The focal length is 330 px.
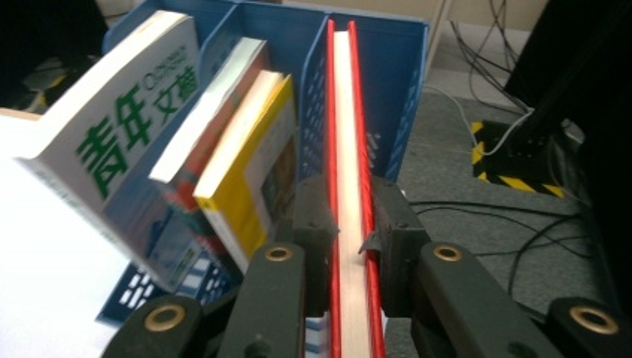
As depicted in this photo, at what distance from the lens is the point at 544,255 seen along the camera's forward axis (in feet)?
3.672

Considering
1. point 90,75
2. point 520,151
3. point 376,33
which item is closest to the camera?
point 90,75

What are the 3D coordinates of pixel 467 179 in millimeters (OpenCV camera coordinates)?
(608, 3, 1294)

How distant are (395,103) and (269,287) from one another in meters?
0.303

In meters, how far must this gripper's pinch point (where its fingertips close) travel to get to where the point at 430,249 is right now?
0.045

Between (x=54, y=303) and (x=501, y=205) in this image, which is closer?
(x=54, y=303)

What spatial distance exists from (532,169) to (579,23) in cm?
54.2

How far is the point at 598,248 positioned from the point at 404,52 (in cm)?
125.4

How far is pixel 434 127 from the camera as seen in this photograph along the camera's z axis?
144.4 centimetres

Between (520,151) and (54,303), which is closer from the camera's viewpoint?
(54,303)

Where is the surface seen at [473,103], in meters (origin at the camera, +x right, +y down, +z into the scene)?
(0.751, -0.359, 1.536)

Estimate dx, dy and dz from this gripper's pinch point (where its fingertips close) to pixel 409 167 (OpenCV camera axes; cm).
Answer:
(37.4, -5.3, 121.3)

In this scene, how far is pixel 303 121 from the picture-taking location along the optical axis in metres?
0.265

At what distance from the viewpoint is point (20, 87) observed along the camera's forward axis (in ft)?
4.666

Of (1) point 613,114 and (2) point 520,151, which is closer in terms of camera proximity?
(1) point 613,114

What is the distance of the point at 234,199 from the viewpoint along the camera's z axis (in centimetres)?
26.3

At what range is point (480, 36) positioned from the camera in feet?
5.916

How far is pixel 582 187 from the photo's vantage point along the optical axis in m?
1.241

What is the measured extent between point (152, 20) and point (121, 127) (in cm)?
10.7

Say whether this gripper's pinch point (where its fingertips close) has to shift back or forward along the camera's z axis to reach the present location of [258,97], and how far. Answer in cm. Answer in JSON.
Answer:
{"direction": "forward", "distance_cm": 17.2}

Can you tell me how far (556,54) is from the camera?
3.697 feet

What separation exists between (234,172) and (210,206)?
32 mm

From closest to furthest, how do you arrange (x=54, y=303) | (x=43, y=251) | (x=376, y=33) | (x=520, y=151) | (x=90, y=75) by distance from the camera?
(x=90, y=75) < (x=376, y=33) < (x=54, y=303) < (x=43, y=251) < (x=520, y=151)

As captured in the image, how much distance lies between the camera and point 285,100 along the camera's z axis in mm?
309

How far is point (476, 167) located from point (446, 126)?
0.782 ft

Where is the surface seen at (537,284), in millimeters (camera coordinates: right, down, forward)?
(736, 349, 1067)

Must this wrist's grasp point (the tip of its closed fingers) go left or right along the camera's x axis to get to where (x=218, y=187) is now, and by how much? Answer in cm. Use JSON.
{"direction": "left", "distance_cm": 7.9}
